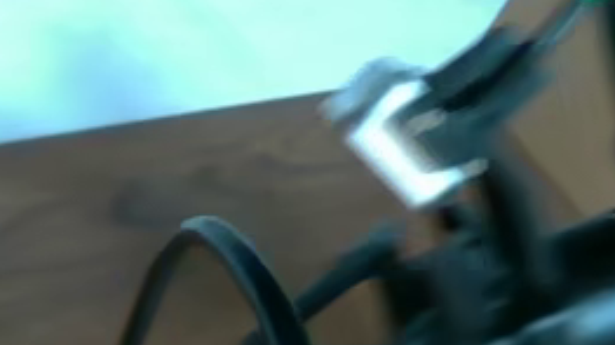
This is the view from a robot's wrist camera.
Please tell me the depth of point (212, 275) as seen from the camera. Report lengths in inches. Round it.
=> 25 in
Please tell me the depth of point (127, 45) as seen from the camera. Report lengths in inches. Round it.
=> 25 in
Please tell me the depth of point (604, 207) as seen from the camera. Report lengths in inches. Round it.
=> 36 in
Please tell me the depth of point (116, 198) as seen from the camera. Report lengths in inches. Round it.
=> 25 in
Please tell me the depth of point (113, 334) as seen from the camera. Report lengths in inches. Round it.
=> 22 in
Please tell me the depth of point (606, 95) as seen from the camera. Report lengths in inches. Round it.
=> 35 in
